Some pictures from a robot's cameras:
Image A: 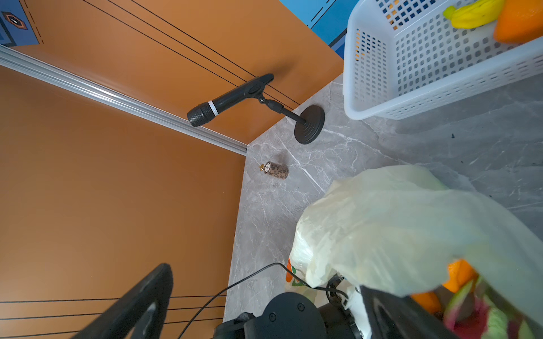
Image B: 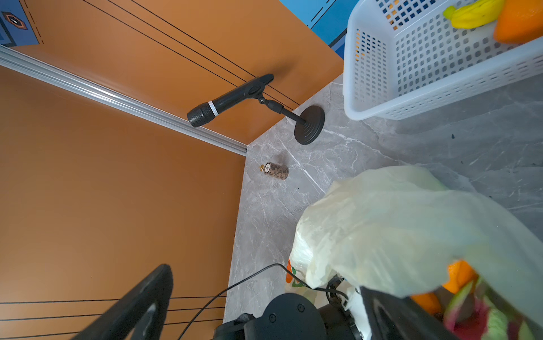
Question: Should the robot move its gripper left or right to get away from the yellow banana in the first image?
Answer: left

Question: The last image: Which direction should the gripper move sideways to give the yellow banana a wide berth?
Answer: left

